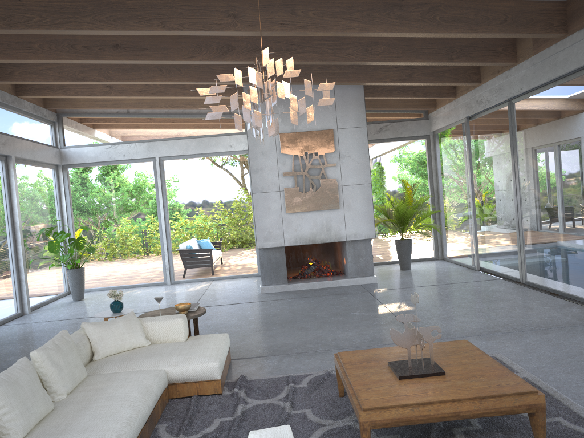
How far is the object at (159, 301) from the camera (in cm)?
522.9
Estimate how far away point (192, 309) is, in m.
5.58
